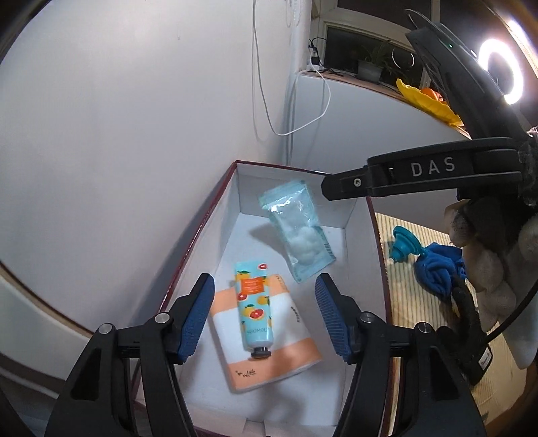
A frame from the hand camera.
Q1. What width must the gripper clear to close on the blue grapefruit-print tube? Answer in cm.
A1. I'd put it at 3 centimeters.

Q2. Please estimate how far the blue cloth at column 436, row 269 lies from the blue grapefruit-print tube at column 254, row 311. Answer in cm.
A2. It's about 29 centimeters.

